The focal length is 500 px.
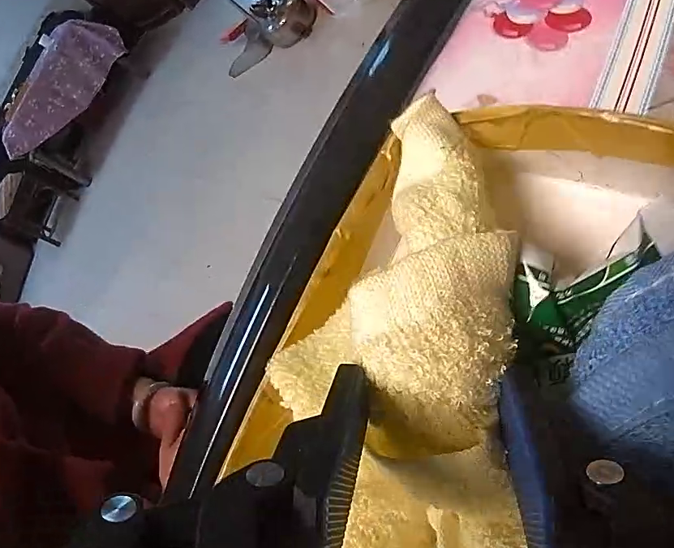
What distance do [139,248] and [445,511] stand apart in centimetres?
231.1

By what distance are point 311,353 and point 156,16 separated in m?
3.981

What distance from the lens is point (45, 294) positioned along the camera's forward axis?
3.132 metres

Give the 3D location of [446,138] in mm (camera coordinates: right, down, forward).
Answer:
(32, -41, 144)

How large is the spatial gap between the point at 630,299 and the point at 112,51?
354.9cm

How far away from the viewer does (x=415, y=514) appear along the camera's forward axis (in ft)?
0.367

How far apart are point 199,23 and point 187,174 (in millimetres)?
1349

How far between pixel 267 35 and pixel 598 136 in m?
2.054

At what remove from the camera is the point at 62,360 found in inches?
22.64

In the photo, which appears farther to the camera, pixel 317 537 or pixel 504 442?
pixel 504 442

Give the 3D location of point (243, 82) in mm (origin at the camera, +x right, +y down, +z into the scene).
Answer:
(-431, -822, 2053)

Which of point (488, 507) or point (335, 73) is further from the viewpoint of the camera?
point (335, 73)

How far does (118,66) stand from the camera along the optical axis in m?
3.215

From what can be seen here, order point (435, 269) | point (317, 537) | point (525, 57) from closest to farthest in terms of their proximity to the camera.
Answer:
point (317, 537), point (435, 269), point (525, 57)

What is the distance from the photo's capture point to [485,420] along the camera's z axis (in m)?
0.101

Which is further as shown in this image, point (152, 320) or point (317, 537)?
point (152, 320)

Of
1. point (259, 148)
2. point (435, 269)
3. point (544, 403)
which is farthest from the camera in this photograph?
point (259, 148)

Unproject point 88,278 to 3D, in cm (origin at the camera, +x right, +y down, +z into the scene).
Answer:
(-140.9, 4.1, 257.3)

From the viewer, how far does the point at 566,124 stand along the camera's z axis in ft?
0.409

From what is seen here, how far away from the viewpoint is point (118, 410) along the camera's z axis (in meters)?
0.564

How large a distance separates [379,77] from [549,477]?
0.717ft

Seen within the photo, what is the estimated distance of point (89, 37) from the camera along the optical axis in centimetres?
274.0

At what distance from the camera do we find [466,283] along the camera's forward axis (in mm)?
111
